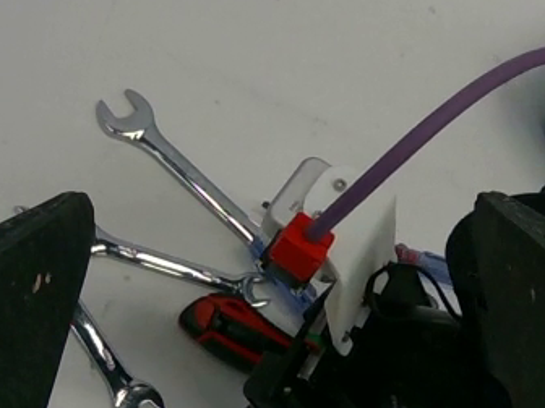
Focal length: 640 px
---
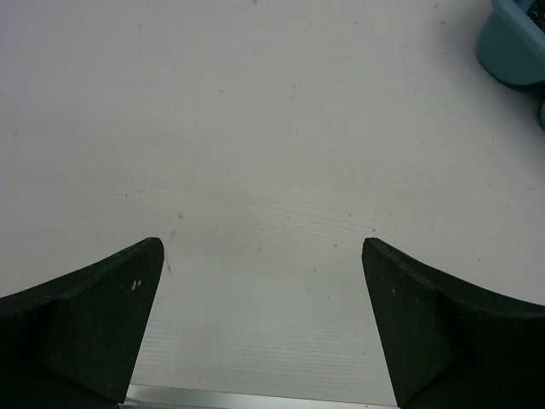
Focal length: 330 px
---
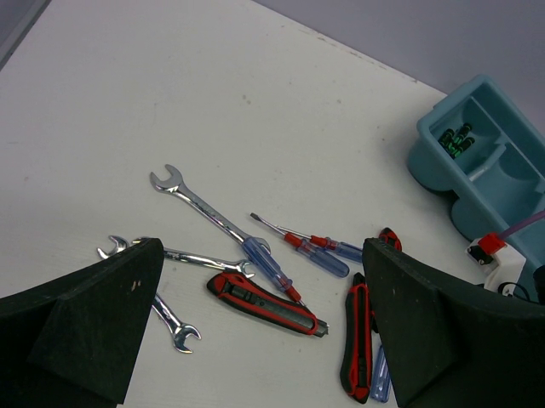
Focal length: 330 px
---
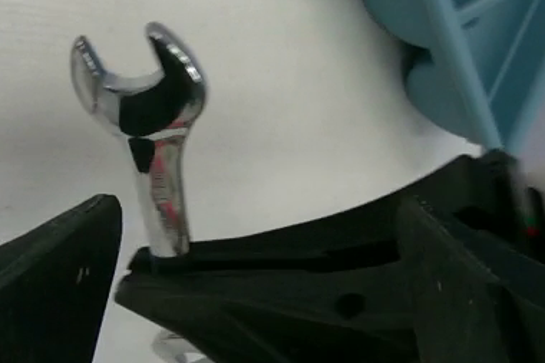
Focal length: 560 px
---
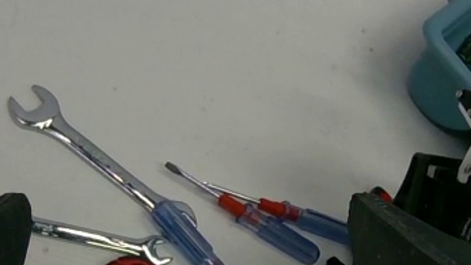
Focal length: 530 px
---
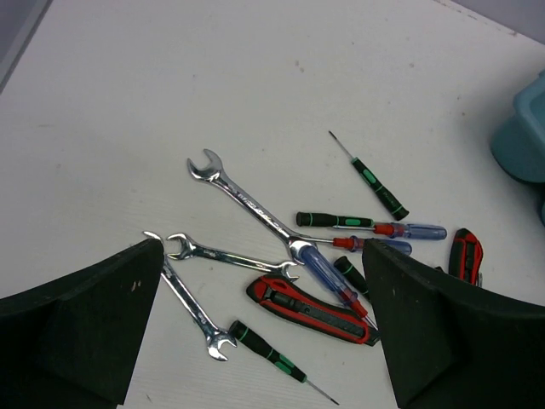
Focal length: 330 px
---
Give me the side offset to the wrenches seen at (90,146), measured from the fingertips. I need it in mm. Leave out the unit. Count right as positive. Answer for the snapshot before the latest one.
-91
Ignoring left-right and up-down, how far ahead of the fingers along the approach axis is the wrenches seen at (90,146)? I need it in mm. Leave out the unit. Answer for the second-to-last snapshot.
194
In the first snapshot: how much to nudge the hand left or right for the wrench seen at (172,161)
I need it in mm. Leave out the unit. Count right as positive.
-89
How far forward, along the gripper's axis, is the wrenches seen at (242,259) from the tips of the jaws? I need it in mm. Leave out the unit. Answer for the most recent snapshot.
107
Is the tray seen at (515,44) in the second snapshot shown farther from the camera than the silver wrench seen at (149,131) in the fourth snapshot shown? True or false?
true
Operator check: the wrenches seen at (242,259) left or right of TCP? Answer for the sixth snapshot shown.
left
